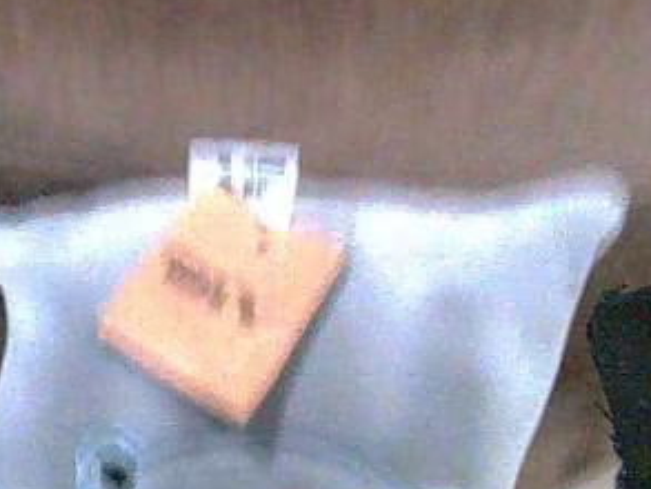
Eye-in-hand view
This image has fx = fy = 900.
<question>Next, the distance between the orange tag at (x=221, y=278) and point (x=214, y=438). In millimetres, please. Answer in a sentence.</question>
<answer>The distance is about 37mm.</answer>
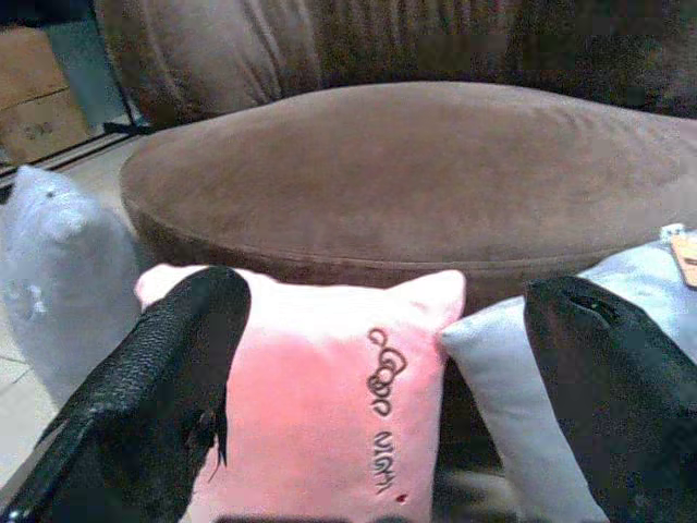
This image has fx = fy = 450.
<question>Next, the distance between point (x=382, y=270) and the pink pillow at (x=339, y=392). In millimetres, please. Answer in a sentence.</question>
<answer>The distance is about 112mm.</answer>
